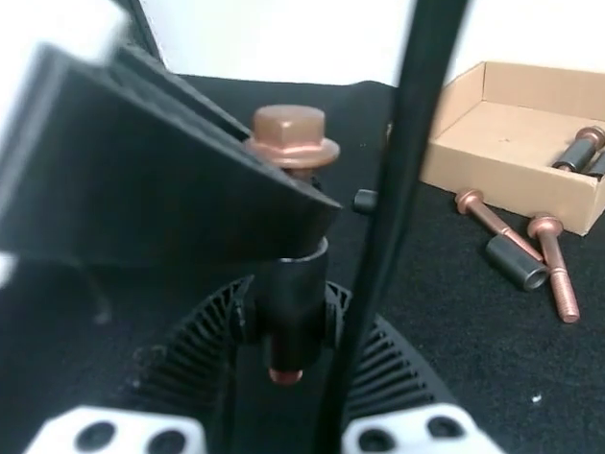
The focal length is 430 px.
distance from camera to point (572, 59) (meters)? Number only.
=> 0.366
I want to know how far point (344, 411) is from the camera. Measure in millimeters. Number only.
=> 83
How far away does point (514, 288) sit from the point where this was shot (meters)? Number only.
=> 0.252
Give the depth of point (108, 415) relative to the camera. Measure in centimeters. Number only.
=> 7.6
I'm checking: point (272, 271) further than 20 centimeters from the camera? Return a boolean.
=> false
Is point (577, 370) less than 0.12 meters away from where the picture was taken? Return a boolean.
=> false
